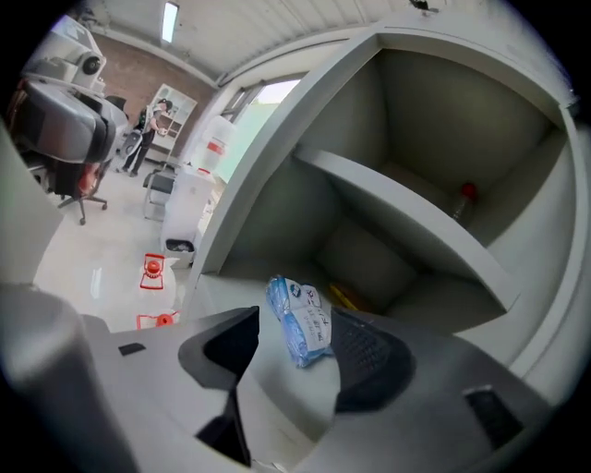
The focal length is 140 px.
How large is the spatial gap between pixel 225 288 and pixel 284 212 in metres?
0.157

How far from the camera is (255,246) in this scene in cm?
25.0

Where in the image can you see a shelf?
(406, 223)

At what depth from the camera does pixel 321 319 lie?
184 mm

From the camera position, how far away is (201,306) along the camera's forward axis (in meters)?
0.154

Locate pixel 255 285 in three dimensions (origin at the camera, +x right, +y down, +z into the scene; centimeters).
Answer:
(-6.2, 7.6, 21.0)

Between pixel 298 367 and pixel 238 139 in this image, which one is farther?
pixel 238 139

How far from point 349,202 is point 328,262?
0.222 metres

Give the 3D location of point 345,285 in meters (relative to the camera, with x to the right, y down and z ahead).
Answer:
(0.167, 0.156, 0.427)

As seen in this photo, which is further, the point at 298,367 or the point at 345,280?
the point at 345,280

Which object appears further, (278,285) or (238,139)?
(238,139)

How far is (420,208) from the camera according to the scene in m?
0.090

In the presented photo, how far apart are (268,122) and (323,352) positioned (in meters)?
0.275

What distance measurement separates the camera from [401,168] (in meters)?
0.327

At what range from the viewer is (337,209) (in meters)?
0.381

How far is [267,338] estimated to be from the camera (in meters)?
0.143

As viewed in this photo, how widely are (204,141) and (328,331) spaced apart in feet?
4.340

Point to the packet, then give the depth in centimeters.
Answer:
(301,323), 15.7 centimeters

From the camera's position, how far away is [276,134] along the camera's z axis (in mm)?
114
